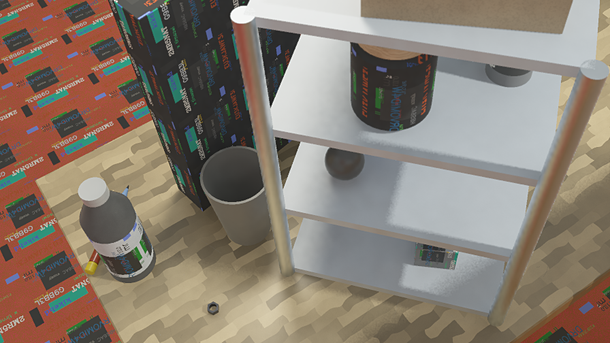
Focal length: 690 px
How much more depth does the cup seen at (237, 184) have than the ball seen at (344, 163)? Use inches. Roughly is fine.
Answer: 6 inches
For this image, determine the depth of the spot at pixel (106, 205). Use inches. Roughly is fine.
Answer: 29 inches
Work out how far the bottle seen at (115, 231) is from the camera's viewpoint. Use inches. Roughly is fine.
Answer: 30 inches
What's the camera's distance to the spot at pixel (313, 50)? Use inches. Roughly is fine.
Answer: 27 inches
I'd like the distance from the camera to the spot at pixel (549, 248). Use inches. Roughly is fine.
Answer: 33 inches
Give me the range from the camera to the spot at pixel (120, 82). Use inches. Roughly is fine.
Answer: 83 inches
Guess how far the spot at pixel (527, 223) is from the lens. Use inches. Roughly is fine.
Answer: 24 inches
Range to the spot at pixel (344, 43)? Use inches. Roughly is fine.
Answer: 27 inches
